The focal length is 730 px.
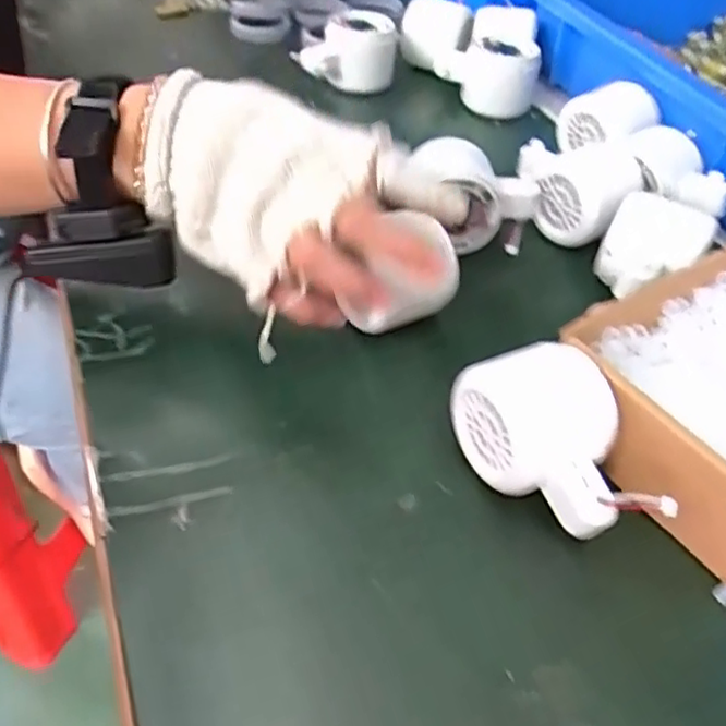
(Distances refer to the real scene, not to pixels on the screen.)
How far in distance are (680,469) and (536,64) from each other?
16.13 inches

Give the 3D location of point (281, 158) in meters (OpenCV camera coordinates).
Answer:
(-0.038, -0.095, 0.337)

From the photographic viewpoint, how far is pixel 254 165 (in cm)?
34.6

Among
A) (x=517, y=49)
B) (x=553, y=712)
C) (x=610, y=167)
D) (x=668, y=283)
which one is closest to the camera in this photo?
(x=553, y=712)

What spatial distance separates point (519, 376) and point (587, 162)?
212mm

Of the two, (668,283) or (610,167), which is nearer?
(668,283)

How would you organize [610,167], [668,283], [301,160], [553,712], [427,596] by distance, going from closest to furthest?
[553,712] < [427,596] < [301,160] < [668,283] < [610,167]

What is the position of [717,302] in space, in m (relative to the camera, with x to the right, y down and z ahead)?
(0.190, -0.032, 0.390)

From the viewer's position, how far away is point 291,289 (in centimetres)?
35.0

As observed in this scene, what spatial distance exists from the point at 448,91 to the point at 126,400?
0.440 m

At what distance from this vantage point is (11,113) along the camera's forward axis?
37.1 centimetres

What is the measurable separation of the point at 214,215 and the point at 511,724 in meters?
0.259

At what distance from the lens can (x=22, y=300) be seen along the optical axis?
2.089 feet

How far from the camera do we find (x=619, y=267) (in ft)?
1.426

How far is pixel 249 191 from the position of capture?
1.144 ft

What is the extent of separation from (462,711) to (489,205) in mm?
299

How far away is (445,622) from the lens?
0.294 m

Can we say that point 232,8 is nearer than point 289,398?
No

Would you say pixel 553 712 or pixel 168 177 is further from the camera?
pixel 168 177

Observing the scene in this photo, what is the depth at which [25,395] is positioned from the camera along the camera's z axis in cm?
63.9

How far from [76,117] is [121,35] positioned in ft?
1.465

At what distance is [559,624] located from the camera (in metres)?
0.292

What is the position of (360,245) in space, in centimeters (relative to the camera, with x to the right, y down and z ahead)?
(-0.1, -5.5, 34.0)
